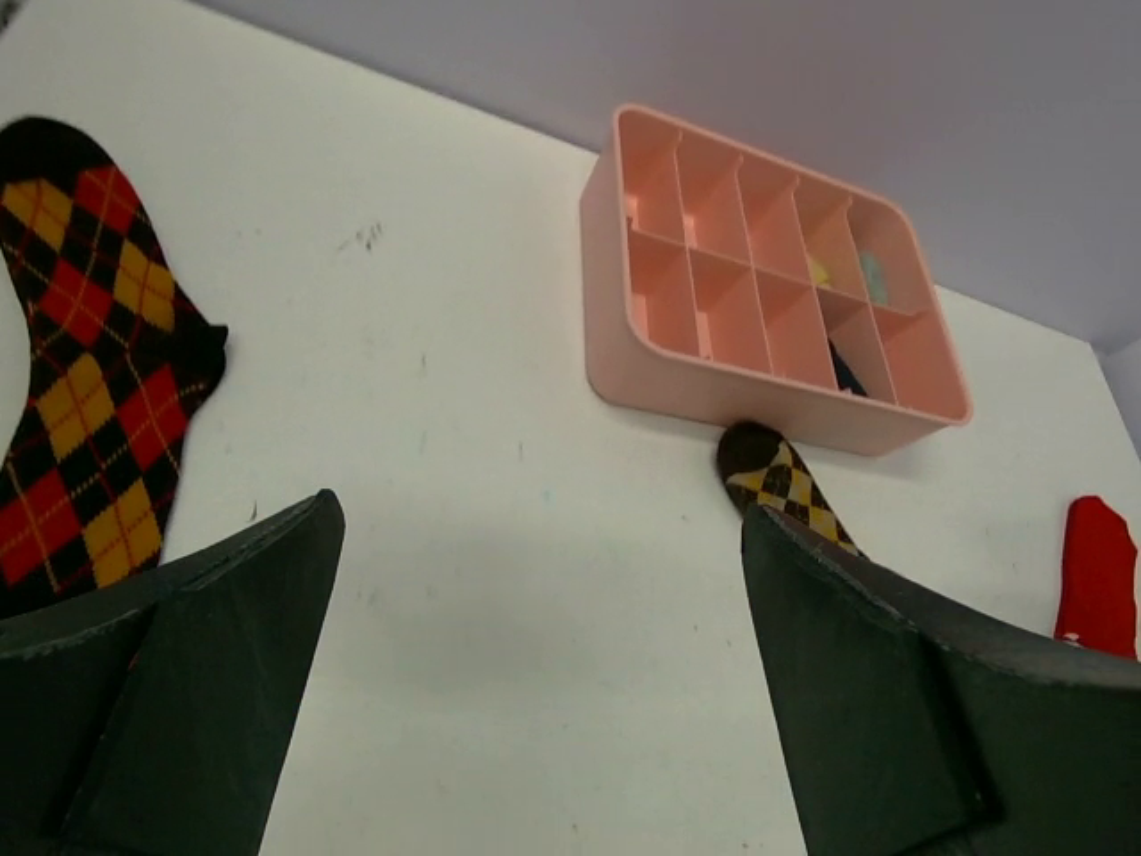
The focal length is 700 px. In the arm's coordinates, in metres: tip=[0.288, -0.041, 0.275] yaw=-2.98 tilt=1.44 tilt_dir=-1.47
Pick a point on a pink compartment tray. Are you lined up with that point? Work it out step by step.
Pink compartment tray: at (710, 271)
Spot straight below the gripper: (352, 708)
Error right in the picture ≈ 0.206 m
Error up in the picture ≈ 0.326 m
Picture right, in the arm's axes = (cos(yaw), sin(yaw)) = (cos(-2.98), sin(-2.98)) = (-0.987, -0.161)
Picture up, in the arm's axes = (-sin(yaw), cos(yaw)) = (0.161, -0.987)
Move = error right × picture right + error up × picture up = 0.206 × (-0.987, -0.161) + 0.326 × (0.161, -0.987) = (-0.151, -0.355) m
Target = tip + move = (0.288, -0.041) + (-0.151, -0.355) = (0.137, -0.396) m
Distance to move = √((-0.151)² + (-0.355)²) = 0.386 m
Lined up (within 0.02 m)? 0.386 ≥ 0.02, so no
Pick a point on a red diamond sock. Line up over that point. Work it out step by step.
Red diamond sock: at (129, 357)
Spot straight below the gripper: (352, 708)
Error right in the picture ≈ -0.149 m
Error up in the picture ≈ 0.162 m
Picture right, in the arm's axes = (cos(yaw), sin(yaw)) = (cos(-2.98), sin(-2.98)) = (-0.987, -0.161)
Picture up, in the arm's axes = (-sin(yaw), cos(yaw)) = (0.161, -0.987)
Move = error right × picture right + error up × picture up = -0.149 × (-0.987, -0.161) + 0.162 × (0.161, -0.987) = (0.173, -0.136) m
Target = tip + move = (0.288, -0.041) + (0.173, -0.136) = (0.461, -0.177) m
Distance to move = √(0.173² + (-0.136)²) = 0.220 m
Lined up to begin with (within 0.02 m)? 0.220 ≥ 0.02, so no
